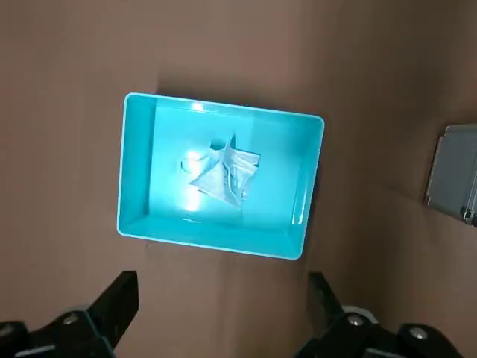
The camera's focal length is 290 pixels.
How big is the sideways gap from the hand to the used mask at [220, 171], and which way in centimetres? Reply in plain English.
Maybe 3.3 cm left.

Along the tool's pointing axis, how far past the tip is the used mask at [220, 171] in centimetres? Reply in plain English.
Still 36.6 cm.

